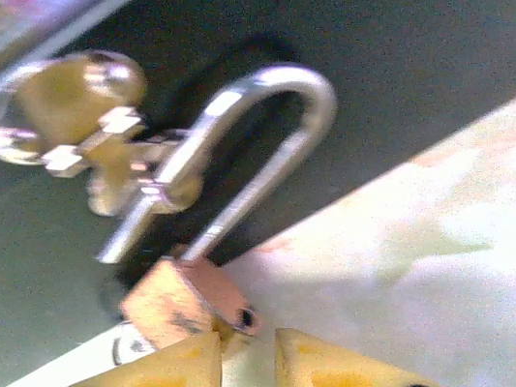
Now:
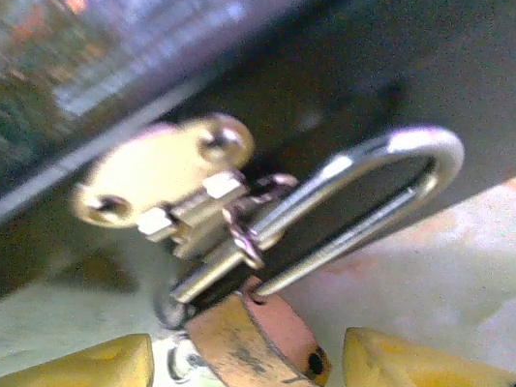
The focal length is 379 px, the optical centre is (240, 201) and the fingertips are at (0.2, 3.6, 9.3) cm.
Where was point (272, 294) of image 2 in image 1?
[199, 258]
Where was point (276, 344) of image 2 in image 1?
[208, 302]
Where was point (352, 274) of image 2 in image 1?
[283, 252]
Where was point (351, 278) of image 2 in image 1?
[282, 256]
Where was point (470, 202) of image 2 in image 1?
[383, 179]
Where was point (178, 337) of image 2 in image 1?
[122, 325]
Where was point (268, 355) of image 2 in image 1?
[202, 313]
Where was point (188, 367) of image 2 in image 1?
[132, 352]
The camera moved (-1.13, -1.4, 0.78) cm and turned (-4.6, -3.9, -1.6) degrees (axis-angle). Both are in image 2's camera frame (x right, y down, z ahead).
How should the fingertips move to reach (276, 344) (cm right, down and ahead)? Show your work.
Same point in image 1: (208, 302)
Lens distortion: small
Without the rotation = (208, 302) rotated by (4.6, 3.9, 1.6) degrees = (232, 269)
Disparity in y = 269 − 344 = -75 px
Pixels from centre = 269 − 201 = 68 px
Depth = (focal length × move down − pixels from centre × move ahead) / disparity = (379 × (-1.4) − 68 × 0.78) / (-75) = (-530.6 − 53.04) / (-75) = -583.64 / (-75) = 7.8 cm
Right of the camera = (x − centre x) × depth / focal length = (276 − 240) × 7.8 / 379 = 0.7 cm
Down from the camera = (y − centre y) × depth / focal length = (344 − 201) × 7.8 / 379 = 2.9 cm
Offset = (right, down, depth) − fingertips = (0.7, 2.9, 7.8) − (0.2, 3.6, 9.3) = (0.5, -0.7, -1.5) cm
Between the fingers? maybe
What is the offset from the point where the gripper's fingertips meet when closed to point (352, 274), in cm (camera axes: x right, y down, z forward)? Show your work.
Same point in image 1: (283, 252)
Lens distortion: small
Without the rotation = (283, 252) rotated by (4.6, 3.9, 1.6) degrees = (308, 223)
Disparity in y = 223 − 274 = -51 px
Pixels from centre = 223 − 201 = 22 px
Depth = (focal length × move down − pixels from centre × move ahead) / disparity = (379 × (-1.4) − 22 × 0.78) / (-51) = (-530.6 − 17.16) / (-51) = -547.76 / (-51) = 10.7 cm
Right of the camera = (x − centre x) × depth / focal length = (352 − 240) × 10.7 / 379 = 3.2 cm
Down from the camera = (y − centre y) × depth / focal length = (274 − 201) × 10.7 / 379 = 2.1 cm
Offset = (right, down, depth) − fingertips = (3.2, 2.1, 10.7) − (0.2, 3.6, 9.3) = (3.0, -1.5, 1.4) cm
Between the fingers? no
